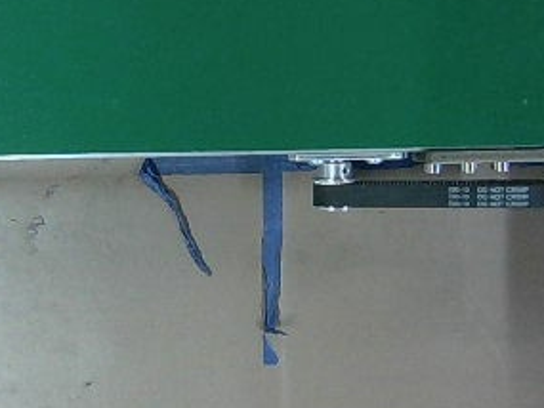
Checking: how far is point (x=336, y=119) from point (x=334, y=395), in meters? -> Looks like 0.157 meters.
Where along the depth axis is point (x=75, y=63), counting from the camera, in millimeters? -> Around 361 millimeters.
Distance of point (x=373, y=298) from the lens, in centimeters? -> Approximately 45.2 centimeters.
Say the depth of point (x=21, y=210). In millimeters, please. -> The depth is 434 millimeters.
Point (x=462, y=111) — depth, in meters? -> 0.375 meters from the camera.
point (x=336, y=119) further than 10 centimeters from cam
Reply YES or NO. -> YES
